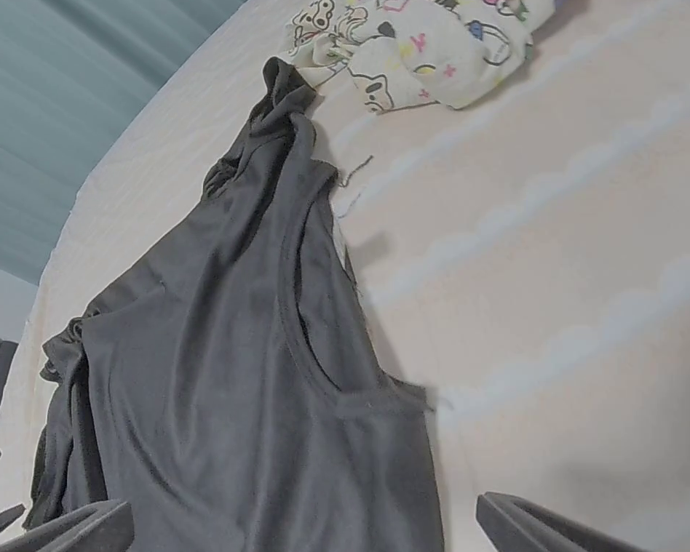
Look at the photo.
**Question:** Identify whichever of pixel column 501, row 244 and pixel column 345, row 228 lies farther from the camera.
**Answer:** pixel column 345, row 228

**Question:** Identify whichever of pixel column 17, row 445 and pixel column 418, row 510 lies farther from the camera.
**Answer:** pixel column 17, row 445

**Question:** Identify whichever of pixel column 55, row 264 and pixel column 324, row 343 lies farther from the camera.
**Answer:** pixel column 55, row 264

**Question:** Please tell me the depth of pixel column 528, row 310 as seen from the camera. Answer in m. Number only.
**Answer:** 0.164

**Question:** Distance between pixel column 324, row 343 and pixel column 501, row 244 please
Answer in m. Number only.
**Answer:** 0.111

**Question:** Pixel column 418, row 510 from pixel column 17, row 445, distance in m? Number only.
**Answer:** 0.780

**Question:** Please compute the straight-line distance between pixel column 528, row 310 and pixel column 55, row 264. Answer in m. Number only.
**Answer:** 1.252

